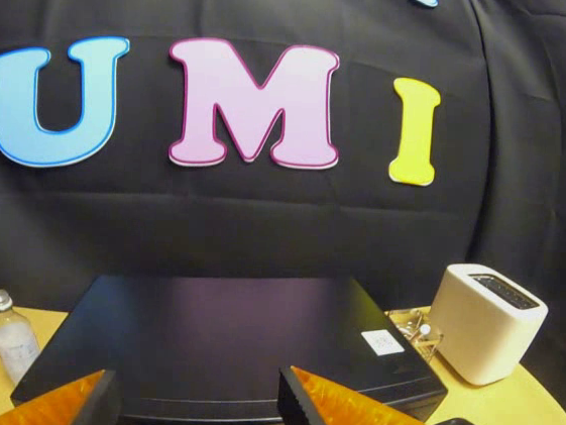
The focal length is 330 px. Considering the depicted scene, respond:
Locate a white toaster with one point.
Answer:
[486,324]

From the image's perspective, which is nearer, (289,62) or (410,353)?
(410,353)

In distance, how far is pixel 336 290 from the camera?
35.5 cm

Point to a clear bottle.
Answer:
(12,337)

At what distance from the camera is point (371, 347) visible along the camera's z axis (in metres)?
0.251

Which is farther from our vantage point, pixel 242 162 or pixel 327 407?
pixel 242 162

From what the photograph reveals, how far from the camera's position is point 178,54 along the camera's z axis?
57.9 cm

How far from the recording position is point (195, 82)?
1.979ft

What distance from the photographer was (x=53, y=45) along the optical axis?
49.2 centimetres

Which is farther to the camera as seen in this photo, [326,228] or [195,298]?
[326,228]

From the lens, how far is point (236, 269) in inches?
27.77

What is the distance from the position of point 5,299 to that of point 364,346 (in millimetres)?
374

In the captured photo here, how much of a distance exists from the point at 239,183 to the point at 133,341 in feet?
1.599

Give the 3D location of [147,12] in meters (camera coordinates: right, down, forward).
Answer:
(-0.245, -0.503, 0.540)

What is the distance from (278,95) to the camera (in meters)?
0.658

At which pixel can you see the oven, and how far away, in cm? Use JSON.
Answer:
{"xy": [229, 344], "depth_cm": 23.9}

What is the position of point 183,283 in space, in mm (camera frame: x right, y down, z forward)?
(-106, 87, 335)

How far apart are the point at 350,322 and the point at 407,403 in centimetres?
11.2

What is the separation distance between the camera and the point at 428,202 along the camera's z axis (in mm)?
829

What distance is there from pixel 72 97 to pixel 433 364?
89.4 centimetres
